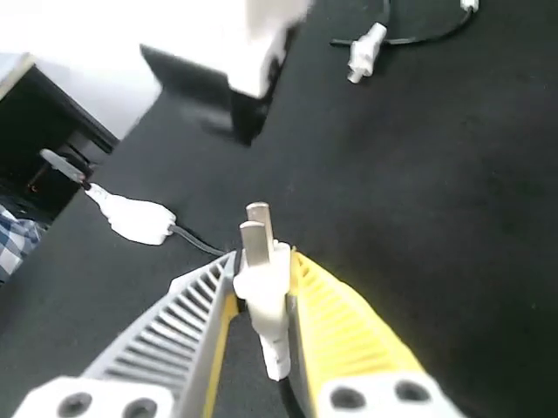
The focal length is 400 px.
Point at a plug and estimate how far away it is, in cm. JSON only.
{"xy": [266, 296], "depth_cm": 11.1}
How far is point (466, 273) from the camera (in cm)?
18.0
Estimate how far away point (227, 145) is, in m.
0.34
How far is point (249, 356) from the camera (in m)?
0.21
